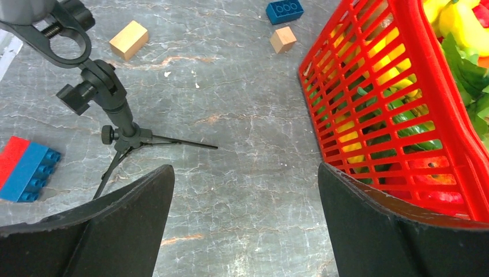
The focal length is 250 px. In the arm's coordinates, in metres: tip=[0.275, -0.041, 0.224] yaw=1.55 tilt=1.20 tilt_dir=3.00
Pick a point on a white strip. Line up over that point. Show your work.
White strip: at (12, 49)
Where the gripper would land: (200, 196)
Offset right in the picture ≈ -0.251 m
Offset up in the picture ≈ 0.181 m
Picture right, in the arm's axes = (cos(yaw), sin(yaw)) = (cos(1.55), sin(1.55)) = (0.021, 1.000)
Picture up, in the arm's axes = (-sin(yaw), cos(yaw)) = (-1.000, 0.021)
Move = offset right × picture right + offset up × picture up = -0.251 × (0.021, 1.000) + 0.181 × (-1.000, 0.021) = (-0.186, -0.247) m
Goal = tip + move = (0.275, -0.041) + (-0.186, -0.247) = (0.089, -0.288) m
Length of the move = √((-0.186)² + (-0.247)²) = 0.309 m
Lined up to begin with (within 0.02 m)? 0.309 ≥ 0.02, so no
